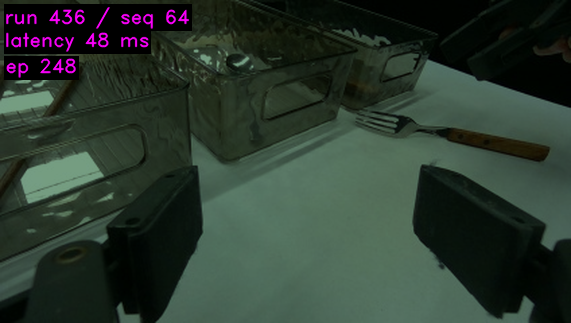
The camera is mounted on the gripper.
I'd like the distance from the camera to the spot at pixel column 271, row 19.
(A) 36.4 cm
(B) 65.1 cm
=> (A)
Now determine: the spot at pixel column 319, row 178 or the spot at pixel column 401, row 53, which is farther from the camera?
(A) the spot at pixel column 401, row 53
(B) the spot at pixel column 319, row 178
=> (A)
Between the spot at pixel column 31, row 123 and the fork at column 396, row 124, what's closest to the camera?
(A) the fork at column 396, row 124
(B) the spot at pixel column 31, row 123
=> (B)
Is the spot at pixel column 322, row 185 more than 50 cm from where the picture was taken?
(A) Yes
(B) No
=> (B)
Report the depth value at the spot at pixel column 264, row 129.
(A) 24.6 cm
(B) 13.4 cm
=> (A)
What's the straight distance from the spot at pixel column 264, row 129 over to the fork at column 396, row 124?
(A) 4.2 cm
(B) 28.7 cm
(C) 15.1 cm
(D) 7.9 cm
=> (C)
